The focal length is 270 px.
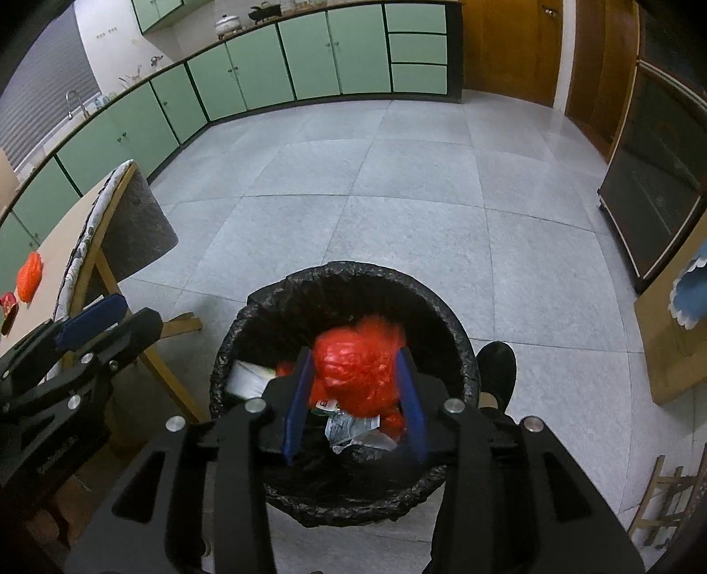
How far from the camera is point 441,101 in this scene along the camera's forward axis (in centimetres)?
143.2

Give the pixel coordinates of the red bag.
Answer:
(358, 367)

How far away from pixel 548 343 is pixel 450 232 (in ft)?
1.44

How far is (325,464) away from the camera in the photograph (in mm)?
363

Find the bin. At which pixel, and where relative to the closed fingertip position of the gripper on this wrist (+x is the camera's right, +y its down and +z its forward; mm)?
(345, 287), offset (-16, -38, 252)

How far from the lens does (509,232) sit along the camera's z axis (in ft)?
2.48

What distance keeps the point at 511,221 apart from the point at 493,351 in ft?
1.62

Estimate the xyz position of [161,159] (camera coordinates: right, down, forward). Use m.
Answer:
(-1.491, -0.992, 1.498)

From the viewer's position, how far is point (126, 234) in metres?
0.47

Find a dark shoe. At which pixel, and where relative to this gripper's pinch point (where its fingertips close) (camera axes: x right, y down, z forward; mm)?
(497, 367), offset (295, 128, 366)

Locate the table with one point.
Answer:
(58, 247)

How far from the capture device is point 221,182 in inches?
46.45

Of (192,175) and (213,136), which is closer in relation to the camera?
(192,175)

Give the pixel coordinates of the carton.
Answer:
[248, 375]

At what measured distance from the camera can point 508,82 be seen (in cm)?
144.5

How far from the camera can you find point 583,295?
0.60 metres

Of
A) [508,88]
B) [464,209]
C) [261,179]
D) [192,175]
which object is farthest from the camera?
[508,88]

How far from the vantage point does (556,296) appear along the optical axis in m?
0.61

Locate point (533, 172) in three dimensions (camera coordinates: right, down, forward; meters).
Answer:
(0.781, -0.513, 0.927)

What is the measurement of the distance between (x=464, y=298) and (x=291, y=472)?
55.9cm

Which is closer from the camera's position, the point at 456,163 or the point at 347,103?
the point at 456,163

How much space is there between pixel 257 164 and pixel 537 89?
2.25m
